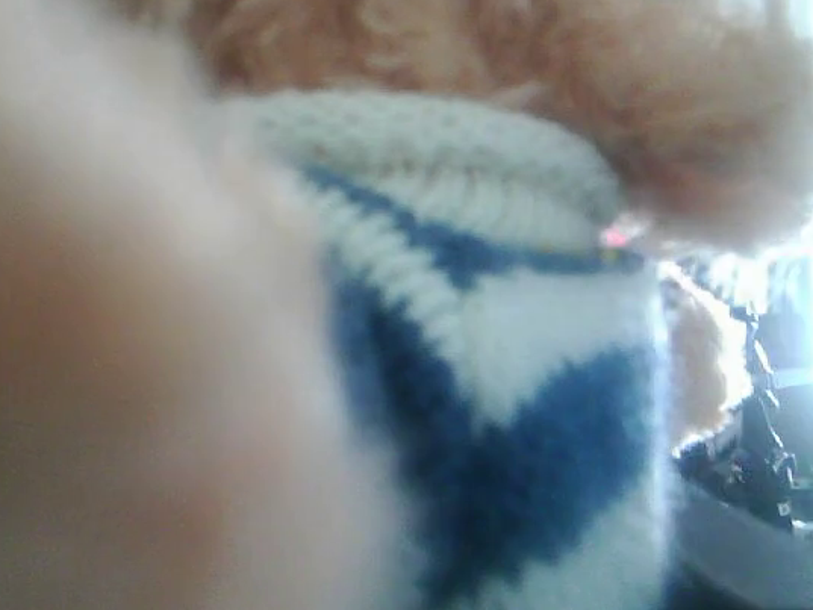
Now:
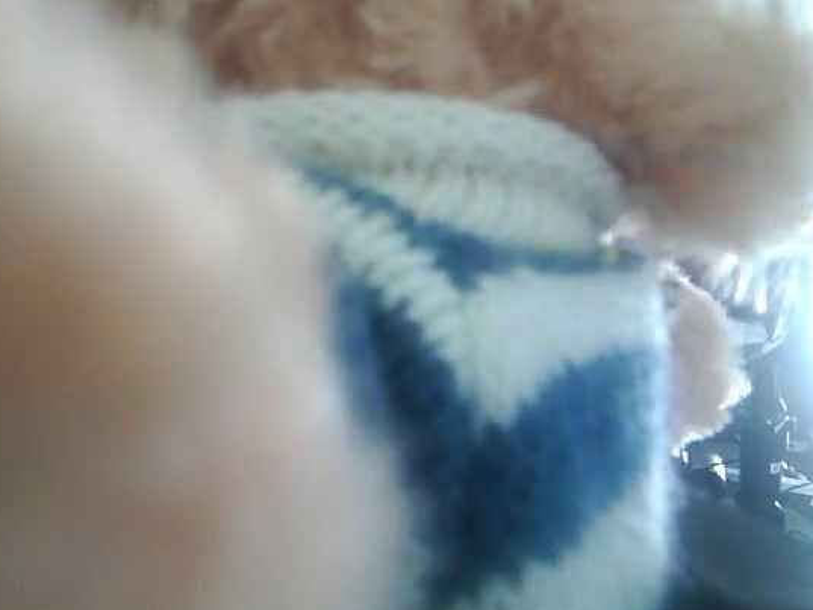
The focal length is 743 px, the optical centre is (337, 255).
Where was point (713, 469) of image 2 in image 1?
hidden
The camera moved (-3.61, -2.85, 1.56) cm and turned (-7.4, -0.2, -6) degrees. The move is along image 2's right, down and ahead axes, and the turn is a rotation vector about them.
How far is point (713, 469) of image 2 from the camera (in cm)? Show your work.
In image 1: hidden, so can't triangulate
Depth: about 115.7 cm
